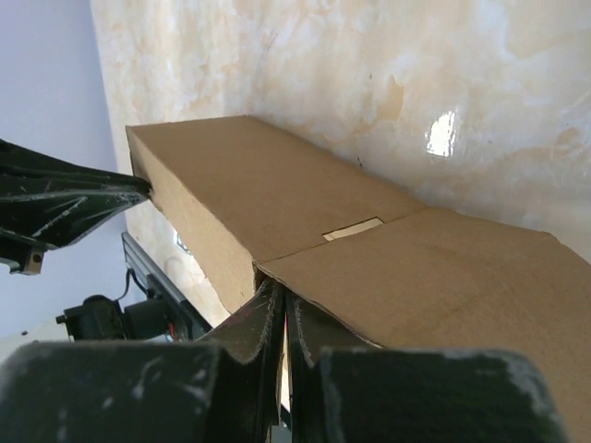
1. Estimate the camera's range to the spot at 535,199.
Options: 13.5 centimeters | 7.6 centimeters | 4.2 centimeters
13.5 centimeters
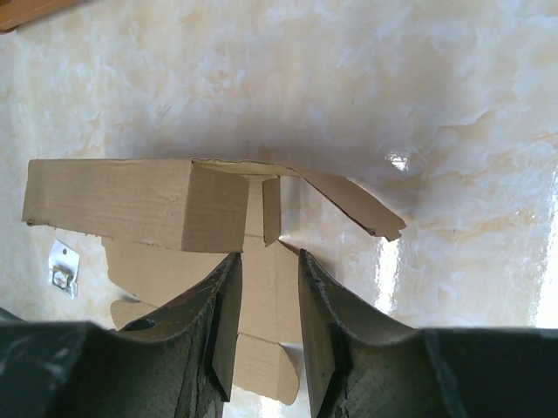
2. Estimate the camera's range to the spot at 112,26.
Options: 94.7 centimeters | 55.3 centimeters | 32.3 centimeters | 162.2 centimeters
32.3 centimeters
